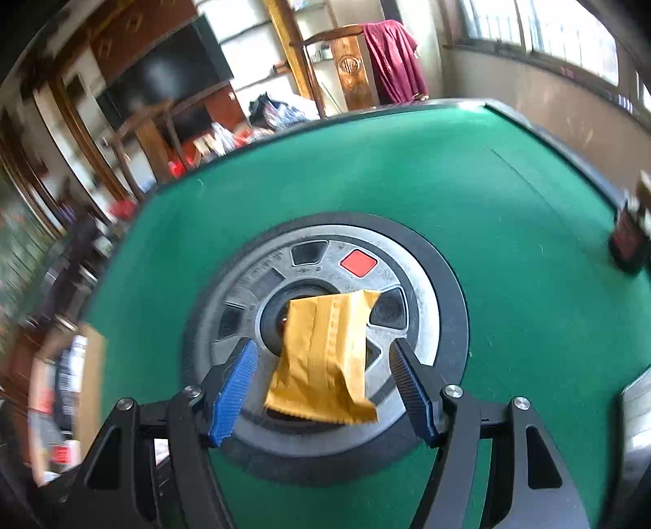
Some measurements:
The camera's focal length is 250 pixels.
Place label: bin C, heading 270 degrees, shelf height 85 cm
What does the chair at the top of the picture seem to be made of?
Brown wood
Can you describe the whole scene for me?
A black two-fingered gripper with blue pads reaches over a green table, where a yellow packet rests on a round grey and black panel. Behind the table there are wooden chairs, a dark screen, shelves and bright windows. A cardboard box with assorted items sits to the left of the table.
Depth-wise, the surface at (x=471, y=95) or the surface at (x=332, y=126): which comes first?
The surface at (x=332, y=126)
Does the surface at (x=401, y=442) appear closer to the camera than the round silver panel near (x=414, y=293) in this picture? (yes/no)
Yes
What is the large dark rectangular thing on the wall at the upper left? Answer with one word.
Television
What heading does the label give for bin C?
270 degrees
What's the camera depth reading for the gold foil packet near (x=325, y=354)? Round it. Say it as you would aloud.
Thirteen centimetres
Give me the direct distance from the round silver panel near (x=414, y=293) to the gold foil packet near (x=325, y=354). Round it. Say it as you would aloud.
Eight centimetres
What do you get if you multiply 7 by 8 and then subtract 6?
Multiplying 7 by 8 and subtracting 6 gives 50.
